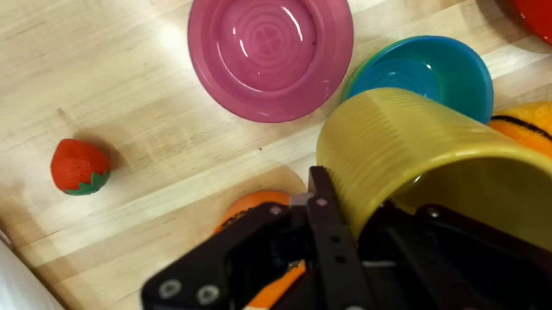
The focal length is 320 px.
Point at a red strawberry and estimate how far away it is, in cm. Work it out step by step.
Location: (80, 167)
Edge pixels: (73, 195), (87, 142)
Apparent size = sqrt((87 - 73)**2 + (195 - 142)**2) = 55 px
True size ~ 4.5 cm
Depth = focal length * true size / apparent size = 320 * 4.5 / 55 = 26.2 cm
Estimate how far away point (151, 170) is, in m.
0.30
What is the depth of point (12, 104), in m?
0.27
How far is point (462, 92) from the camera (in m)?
0.27
